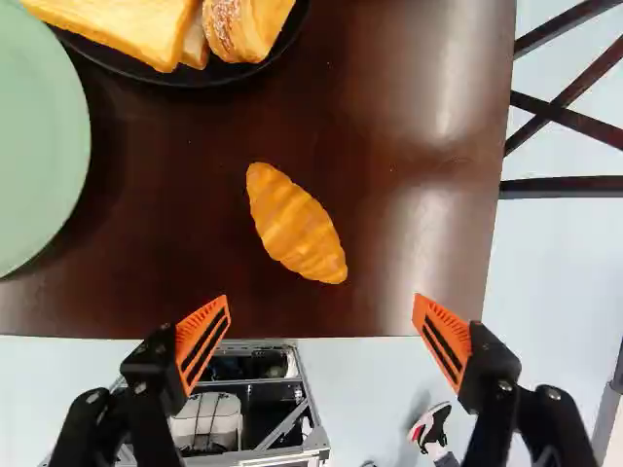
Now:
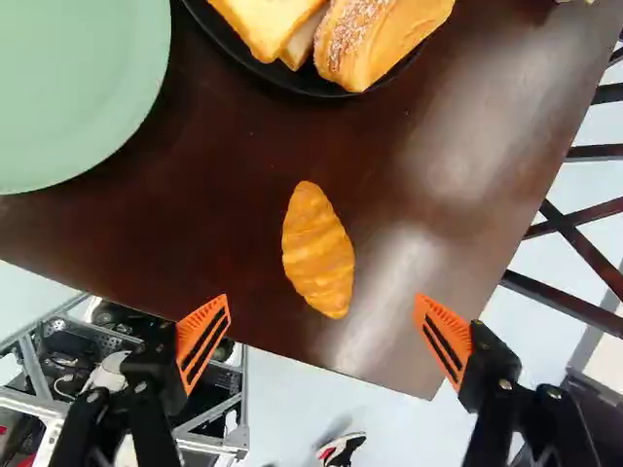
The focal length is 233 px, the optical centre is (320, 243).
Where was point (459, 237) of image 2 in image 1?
[436, 161]
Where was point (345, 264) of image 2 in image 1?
[319, 224]
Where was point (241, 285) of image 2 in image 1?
[238, 284]
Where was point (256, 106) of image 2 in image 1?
[183, 116]
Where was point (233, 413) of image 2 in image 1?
[305, 419]
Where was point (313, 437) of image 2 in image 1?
[399, 419]
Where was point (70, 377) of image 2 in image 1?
hidden
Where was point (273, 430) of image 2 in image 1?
[357, 427]
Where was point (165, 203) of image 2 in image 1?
[140, 235]
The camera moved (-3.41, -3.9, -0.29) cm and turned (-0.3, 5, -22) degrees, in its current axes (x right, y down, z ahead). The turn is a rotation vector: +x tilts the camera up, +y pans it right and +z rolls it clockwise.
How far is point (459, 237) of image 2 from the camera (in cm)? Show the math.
Same point in image 1: (436, 161)
Lens distortion: small
Without the rotation = (436, 161) rotated by (0.3, -5, 22) degrees = (433, 207)
Disparity in y = 207 - 237 = -30 px
Pixels from centre = 207 - 243 = -36 px
Depth = (focal length * move down - pixels from centre * move ahead) / disparity = (233 * (-3.9) - (-36) * (-0.29)) / (-30) = (-908.7 - 10.44) / (-30) = -919.14 / (-30) = 30.6 cm
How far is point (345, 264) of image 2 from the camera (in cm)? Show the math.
Same point in image 1: (319, 224)
Lens distortion: small
Without the rotation = (319, 224) rotated by (0.3, -5, 22) degrees = (307, 220)
Disparity in y = 220 - 264 = -44 px
Pixels from centre = 220 - 243 = -23 px
Depth = (focal length * move down - pixels from centre * move ahead) / disparity = (233 * (-3.9) - (-23) * (-0.29)) / (-44) = (-908.7 - 6.67) / (-44) = -915.37 / (-44) = 20.8 cm
